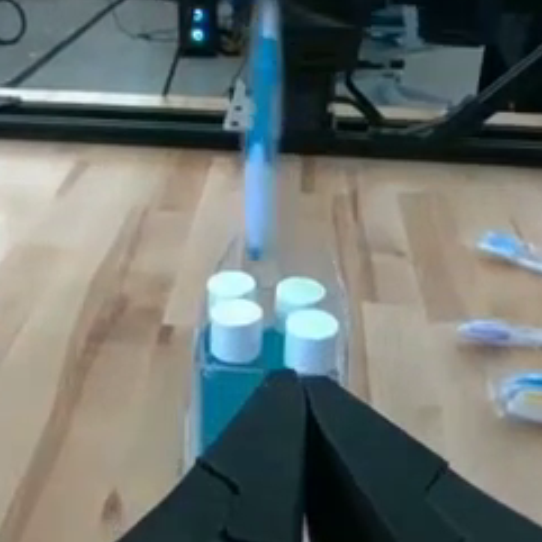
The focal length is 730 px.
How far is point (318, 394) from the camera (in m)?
0.098
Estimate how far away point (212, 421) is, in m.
0.335
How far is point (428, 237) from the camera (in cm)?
60.2
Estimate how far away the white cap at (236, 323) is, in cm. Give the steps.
Actual span: about 2.8 cm
Opposite edges: (236, 300), (236, 363)
Span in pixels = 363 - 300 = 63 px
Distance = focal length * actual span / span in pixels = 730 * 2.8 / 63 = 32.4 cm
